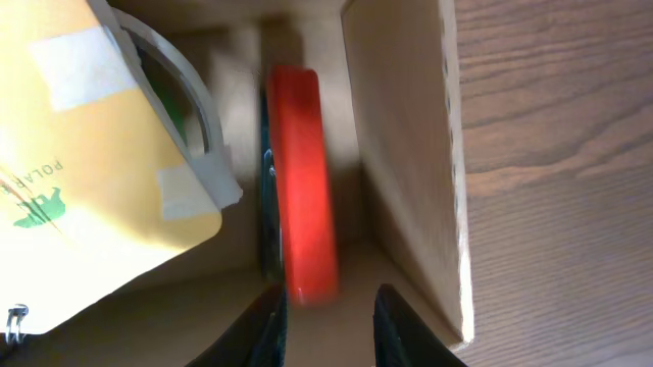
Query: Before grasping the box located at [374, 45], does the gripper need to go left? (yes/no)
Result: no
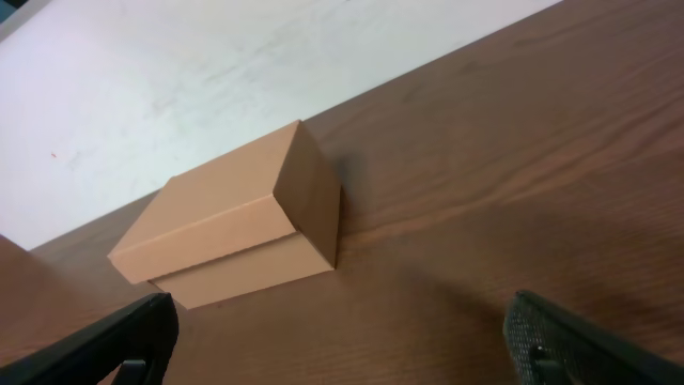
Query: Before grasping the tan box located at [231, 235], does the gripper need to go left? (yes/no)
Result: yes
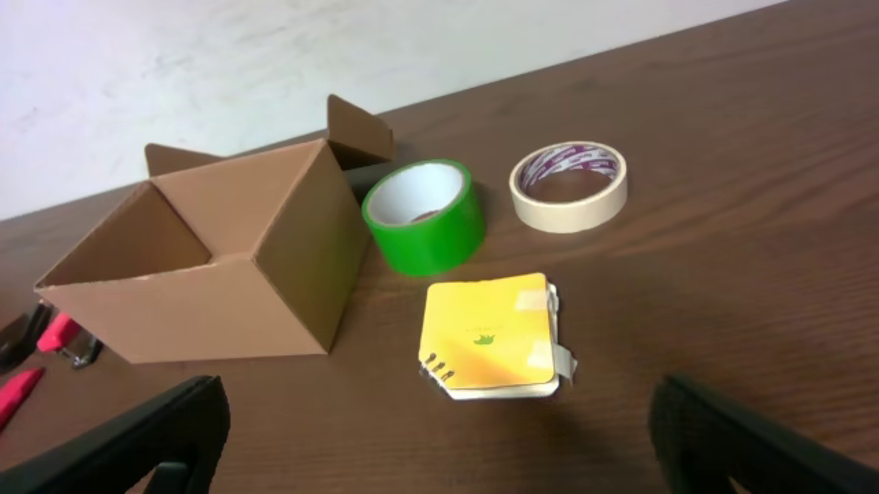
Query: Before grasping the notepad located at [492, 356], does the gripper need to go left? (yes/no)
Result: no
